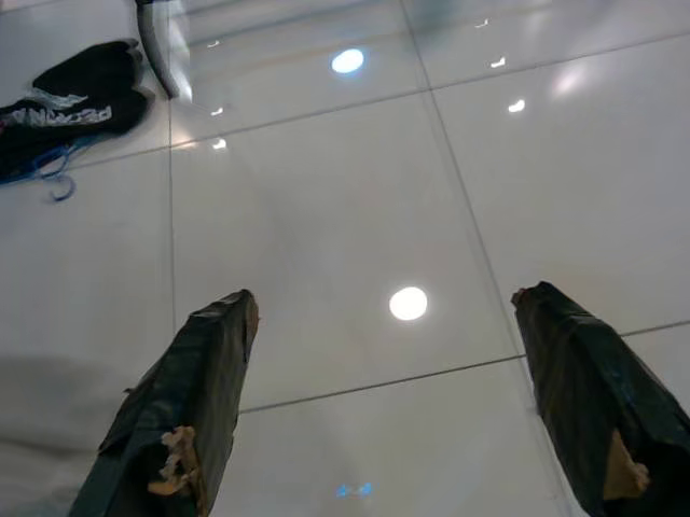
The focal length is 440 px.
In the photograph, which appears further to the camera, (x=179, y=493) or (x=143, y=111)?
(x=143, y=111)

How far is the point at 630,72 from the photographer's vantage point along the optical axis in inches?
35.61

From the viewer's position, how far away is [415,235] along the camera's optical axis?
2.683ft

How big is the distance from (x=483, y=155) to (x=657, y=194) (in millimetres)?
331

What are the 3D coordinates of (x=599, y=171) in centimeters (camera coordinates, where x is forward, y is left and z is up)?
(83.8, -49.4, 15.6)

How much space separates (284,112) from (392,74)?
253 millimetres

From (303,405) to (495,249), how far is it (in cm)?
44.0

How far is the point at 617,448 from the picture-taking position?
6.6cm

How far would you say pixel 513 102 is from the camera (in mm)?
901

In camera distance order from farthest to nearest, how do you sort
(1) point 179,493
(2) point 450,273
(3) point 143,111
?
(3) point 143,111 → (2) point 450,273 → (1) point 179,493

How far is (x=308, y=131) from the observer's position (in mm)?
909

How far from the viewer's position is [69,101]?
95.9 cm

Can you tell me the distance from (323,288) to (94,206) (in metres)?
0.516

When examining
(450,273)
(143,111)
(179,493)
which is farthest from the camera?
(143,111)

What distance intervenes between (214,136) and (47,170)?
37.1cm

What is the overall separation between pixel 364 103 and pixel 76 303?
70.2 cm

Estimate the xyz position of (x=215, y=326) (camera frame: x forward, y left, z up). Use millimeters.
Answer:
(83, 25, -14)

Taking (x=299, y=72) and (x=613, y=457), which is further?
(x=299, y=72)

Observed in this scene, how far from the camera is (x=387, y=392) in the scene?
2.357 feet

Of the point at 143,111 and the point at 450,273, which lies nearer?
the point at 450,273

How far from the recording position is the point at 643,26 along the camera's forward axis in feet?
3.115

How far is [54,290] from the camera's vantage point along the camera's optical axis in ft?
2.756

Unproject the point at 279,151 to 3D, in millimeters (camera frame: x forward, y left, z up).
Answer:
(898, 135, 209)
